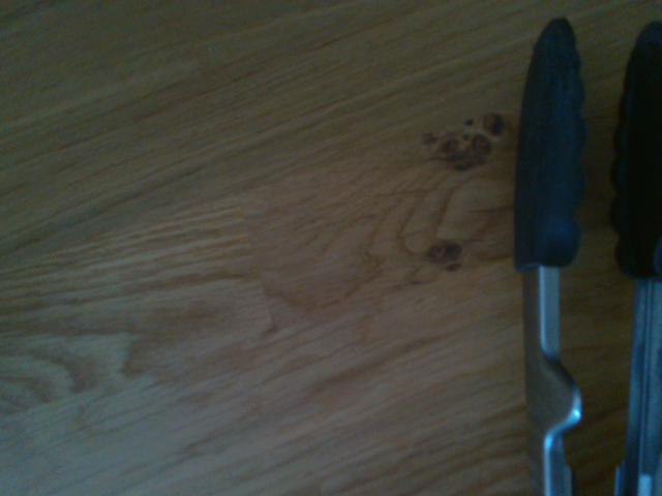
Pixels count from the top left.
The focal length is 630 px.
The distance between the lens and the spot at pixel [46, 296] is 23.7 cm.
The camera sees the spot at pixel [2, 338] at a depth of 23.6 cm.
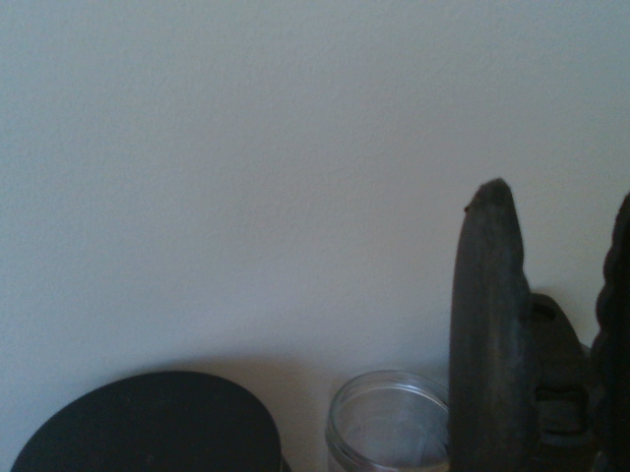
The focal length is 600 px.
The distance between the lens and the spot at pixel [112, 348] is 31.9 cm.
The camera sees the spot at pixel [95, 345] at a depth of 31.6 cm.
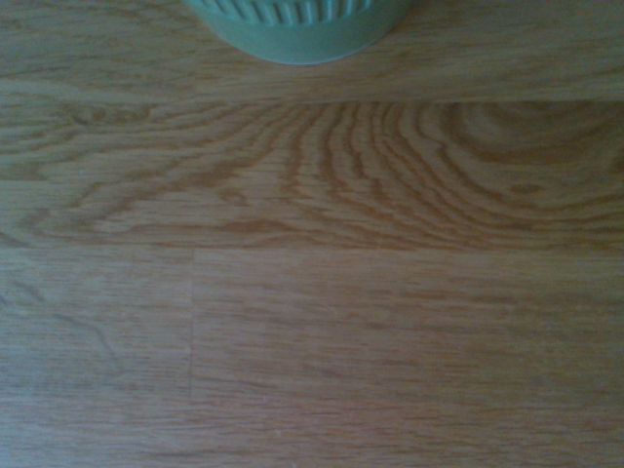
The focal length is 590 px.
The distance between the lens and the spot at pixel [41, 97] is 22.1 cm.
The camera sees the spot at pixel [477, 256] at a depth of 21.1 cm.
